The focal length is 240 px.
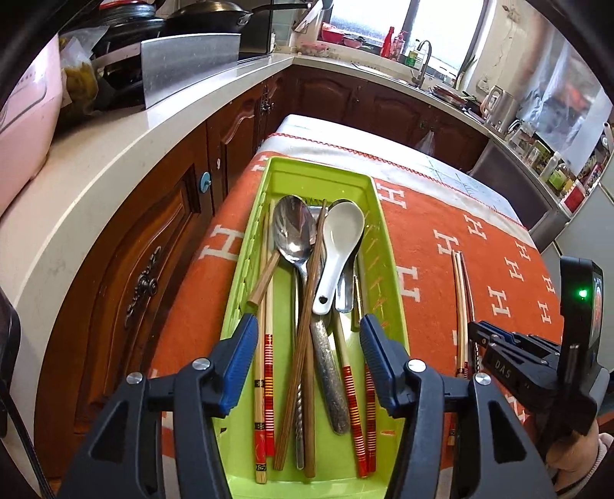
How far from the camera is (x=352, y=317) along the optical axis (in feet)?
0.628

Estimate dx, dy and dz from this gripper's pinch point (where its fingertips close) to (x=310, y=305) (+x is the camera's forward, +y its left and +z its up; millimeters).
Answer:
(43, -3, 2)

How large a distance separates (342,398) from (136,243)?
9.96 inches

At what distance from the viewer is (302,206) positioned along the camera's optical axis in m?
0.211

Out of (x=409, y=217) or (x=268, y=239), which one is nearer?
(x=268, y=239)

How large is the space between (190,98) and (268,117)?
0.585 metres

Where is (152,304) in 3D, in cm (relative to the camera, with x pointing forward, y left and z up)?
(25.9, 20.1, -5.6)

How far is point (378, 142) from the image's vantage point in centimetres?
44.8

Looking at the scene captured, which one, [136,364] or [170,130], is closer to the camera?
[170,130]

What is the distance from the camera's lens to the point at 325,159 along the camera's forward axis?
0.341 meters

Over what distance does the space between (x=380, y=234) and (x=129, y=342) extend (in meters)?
0.294

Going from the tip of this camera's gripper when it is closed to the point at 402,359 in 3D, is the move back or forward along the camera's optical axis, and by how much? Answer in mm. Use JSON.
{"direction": "back", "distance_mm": 52}

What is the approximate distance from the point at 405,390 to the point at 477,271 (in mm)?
286

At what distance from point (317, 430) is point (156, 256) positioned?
10.40 inches

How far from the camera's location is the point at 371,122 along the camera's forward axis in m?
0.967

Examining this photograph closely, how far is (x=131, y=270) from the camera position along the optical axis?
0.677 ft

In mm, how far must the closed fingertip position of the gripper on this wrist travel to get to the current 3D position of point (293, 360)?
44

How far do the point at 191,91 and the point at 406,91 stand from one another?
39.65 inches

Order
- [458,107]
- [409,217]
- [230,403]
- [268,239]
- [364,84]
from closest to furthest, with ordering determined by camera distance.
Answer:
1. [230,403]
2. [268,239]
3. [409,217]
4. [364,84]
5. [458,107]

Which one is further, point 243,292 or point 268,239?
point 268,239

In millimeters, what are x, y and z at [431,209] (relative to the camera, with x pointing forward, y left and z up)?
(325, -195, 81)

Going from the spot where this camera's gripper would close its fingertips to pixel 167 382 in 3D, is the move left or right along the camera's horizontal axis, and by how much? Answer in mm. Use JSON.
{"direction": "left", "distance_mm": 51}

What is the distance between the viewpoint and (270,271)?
0.188 meters

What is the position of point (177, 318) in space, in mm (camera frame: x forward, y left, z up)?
(164, 101, -45)

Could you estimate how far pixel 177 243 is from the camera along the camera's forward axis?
0.318m

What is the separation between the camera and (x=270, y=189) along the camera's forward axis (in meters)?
0.259

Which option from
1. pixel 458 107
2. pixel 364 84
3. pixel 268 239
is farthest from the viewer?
pixel 458 107
